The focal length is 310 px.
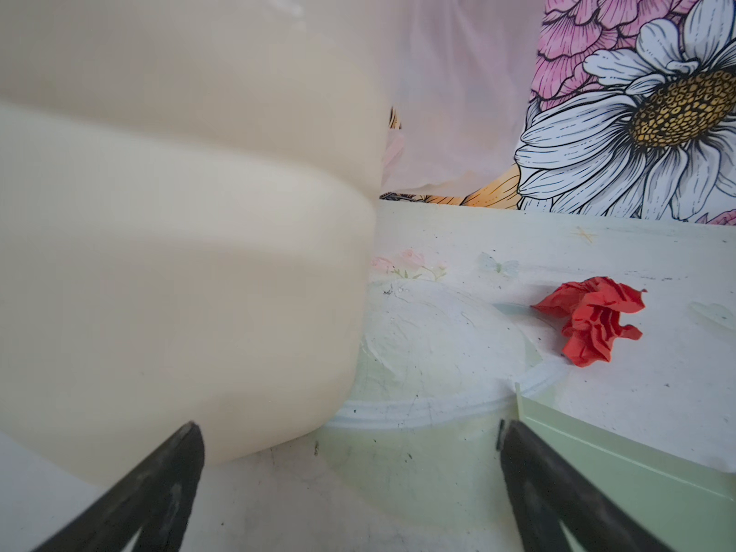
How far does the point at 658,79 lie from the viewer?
358mm

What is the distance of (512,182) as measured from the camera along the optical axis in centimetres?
43.7

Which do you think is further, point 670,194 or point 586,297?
point 670,194

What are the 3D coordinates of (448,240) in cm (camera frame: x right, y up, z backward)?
(9.5, 4.1, -37.8)

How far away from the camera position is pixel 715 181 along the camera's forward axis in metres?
0.425

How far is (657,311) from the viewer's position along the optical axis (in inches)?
12.23

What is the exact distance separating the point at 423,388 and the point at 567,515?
6.44 inches

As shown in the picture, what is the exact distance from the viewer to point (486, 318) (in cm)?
29.0

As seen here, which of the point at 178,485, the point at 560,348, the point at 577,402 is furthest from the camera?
the point at 560,348

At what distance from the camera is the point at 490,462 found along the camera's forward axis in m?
0.201

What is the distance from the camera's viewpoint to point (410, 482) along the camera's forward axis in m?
0.189

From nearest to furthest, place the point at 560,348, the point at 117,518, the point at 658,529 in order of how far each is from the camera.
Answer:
the point at 117,518 → the point at 658,529 → the point at 560,348

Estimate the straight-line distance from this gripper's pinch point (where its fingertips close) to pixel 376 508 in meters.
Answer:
0.111

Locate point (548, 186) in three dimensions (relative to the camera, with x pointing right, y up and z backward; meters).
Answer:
(0.249, 0.117, -0.439)

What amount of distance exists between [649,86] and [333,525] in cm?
51.0

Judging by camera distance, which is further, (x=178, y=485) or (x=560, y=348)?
(x=560, y=348)

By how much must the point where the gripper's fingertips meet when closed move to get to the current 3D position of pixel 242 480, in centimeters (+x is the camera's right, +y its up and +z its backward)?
(-6.9, -6.4, -8.7)

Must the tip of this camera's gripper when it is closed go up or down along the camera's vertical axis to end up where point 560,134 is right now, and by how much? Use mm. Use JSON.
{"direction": "up", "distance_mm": 216}

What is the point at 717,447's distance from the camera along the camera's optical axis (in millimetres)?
219

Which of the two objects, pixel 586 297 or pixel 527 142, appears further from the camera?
pixel 527 142

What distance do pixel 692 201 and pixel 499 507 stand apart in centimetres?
50.3

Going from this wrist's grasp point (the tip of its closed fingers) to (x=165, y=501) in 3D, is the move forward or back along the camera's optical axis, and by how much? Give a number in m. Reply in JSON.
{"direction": "back", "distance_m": 0.019}

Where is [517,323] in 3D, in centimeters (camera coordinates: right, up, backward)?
(13.4, -3.9, -28.8)

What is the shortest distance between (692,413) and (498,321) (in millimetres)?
135

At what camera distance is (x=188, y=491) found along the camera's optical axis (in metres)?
0.088
